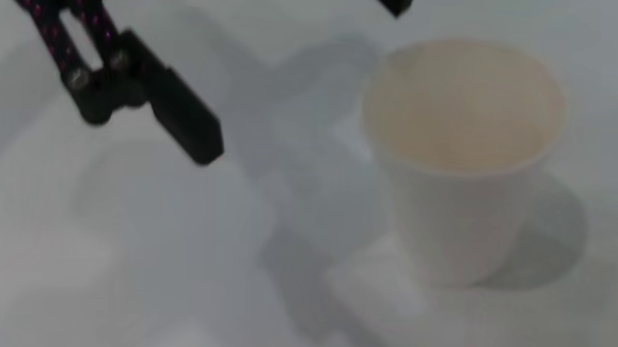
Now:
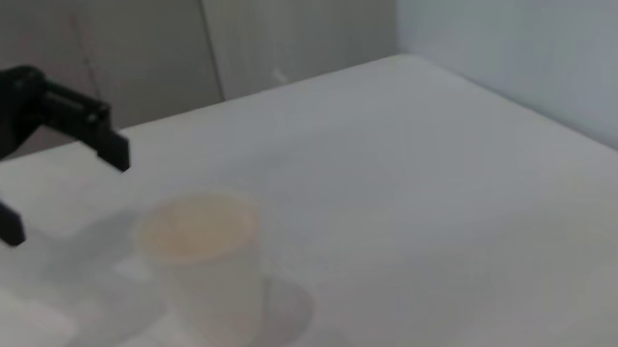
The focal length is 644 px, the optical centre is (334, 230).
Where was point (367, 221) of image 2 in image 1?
out of view
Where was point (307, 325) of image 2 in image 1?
[566, 251]
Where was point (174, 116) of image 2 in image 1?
out of view
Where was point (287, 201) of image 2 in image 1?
[520, 35]
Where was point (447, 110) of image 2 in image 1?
out of view
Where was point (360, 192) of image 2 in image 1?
out of view
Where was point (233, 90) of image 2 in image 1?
out of view
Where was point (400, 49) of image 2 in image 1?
out of view
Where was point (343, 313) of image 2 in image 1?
out of view
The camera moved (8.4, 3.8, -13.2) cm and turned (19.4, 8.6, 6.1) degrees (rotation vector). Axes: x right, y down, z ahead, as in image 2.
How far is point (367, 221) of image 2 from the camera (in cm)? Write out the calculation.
In image 1: out of view, so can't triangulate
Estimated depth ≈ 51.3 cm
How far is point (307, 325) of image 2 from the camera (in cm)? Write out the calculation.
In image 1: (566, 251)
Lens distortion: small
With the camera's turn undone = (566, 251) rotated by (-19.4, -8.6, -6.1) degrees = (485, 453)
Disparity in x = 485 - 307 = 178 px
Pixels from centre = 485 - 334 = 151 px
Depth = (focal length × move right - pixels from centre × move ahead) / disparity = (644 × 8.4 - 151 × (-13.2)) / 178 = (5409.6 - (-1993.2)) / 178 = 7402.8 / 178 = 41.6 cm
